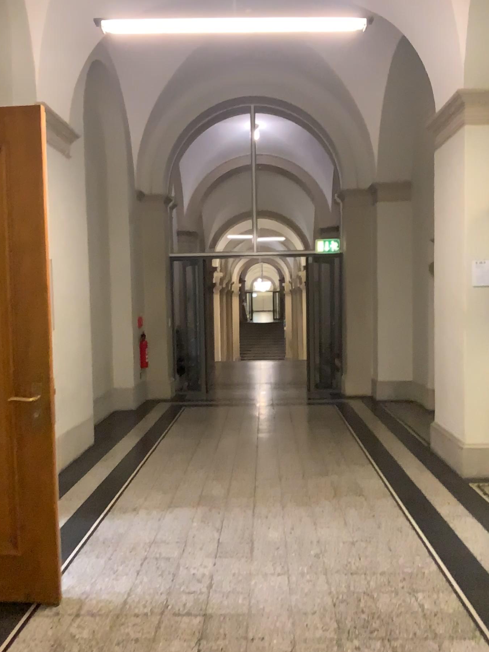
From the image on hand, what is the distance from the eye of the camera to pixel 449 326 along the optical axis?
15.5 ft

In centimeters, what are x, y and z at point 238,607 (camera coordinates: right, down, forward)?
(-3, 133, 272)

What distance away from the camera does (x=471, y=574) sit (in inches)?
118

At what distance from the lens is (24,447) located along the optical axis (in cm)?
277

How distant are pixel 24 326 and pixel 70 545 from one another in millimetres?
1493

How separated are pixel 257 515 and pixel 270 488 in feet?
1.82

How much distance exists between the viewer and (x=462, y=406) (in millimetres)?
4628

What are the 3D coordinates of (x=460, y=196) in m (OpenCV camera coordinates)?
(1.72, -1.04, 4.61)

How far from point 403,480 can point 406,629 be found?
2058 mm

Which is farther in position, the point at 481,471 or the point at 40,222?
the point at 481,471

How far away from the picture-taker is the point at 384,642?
2425 mm

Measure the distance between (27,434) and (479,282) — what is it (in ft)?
11.6

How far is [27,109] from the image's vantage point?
272cm

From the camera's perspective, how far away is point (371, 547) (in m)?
3.34

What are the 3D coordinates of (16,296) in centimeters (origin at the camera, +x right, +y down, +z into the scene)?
(-107, -14, 272)

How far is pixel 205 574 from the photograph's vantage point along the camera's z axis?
3.05m

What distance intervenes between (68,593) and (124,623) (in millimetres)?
445

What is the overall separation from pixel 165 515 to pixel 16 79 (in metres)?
3.46

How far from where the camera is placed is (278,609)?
8.82ft
